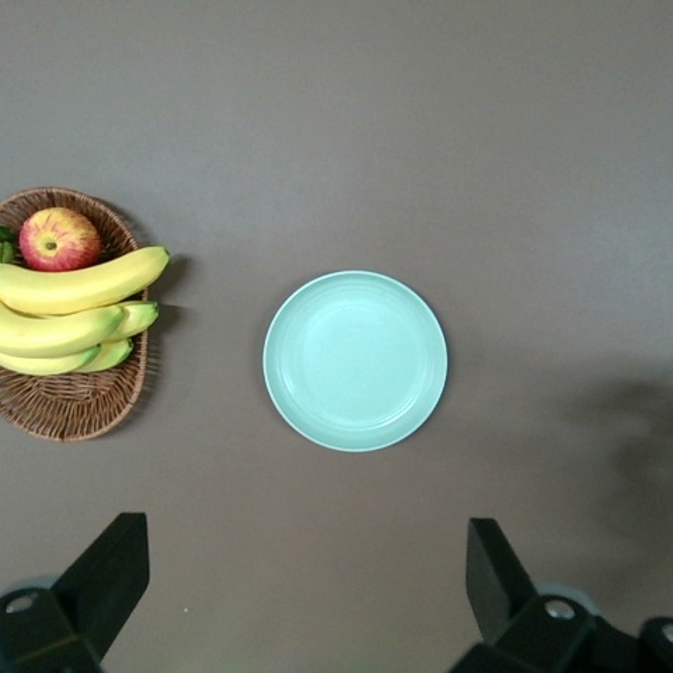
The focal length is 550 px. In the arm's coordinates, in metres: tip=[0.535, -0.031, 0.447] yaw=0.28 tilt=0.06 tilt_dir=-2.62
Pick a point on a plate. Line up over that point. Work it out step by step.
Plate: pixel (354, 362)
Where the gripper would land: (355, 357)
Offset right in the picture ≈ -0.002 m
Offset up in the picture ≈ -0.006 m
Picture right, in the arm's axes = (cos(yaw), sin(yaw)) = (cos(0.28), sin(0.28)) = (0.961, 0.276)
Picture up, in the arm's axes = (-sin(yaw), cos(yaw)) = (-0.276, 0.961)
Move = offset right × picture right + offset up × picture up = -0.002 × (0.961, 0.276) + (-0.006) × (-0.276, 0.961) = (0.000, -0.006) m
Target = tip + move = (0.535, -0.031) + (0.000, -0.006) = (0.535, -0.037) m
Length of the move = √(0.000² + (-0.006)²) = 0.006 m
Lined up before the move (within 0.02 m)? 0.006 < 0.02, so yes
